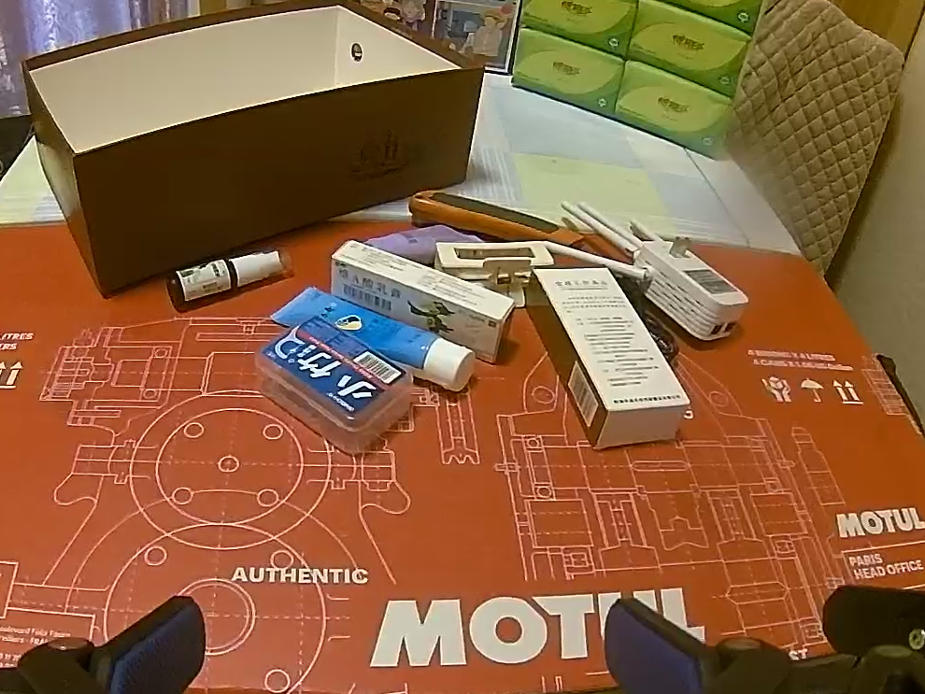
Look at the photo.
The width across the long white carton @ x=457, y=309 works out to four centimetres.
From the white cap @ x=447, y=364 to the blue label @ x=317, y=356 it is eight centimetres.
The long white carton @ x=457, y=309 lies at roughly forty-four centimetres from the camera.
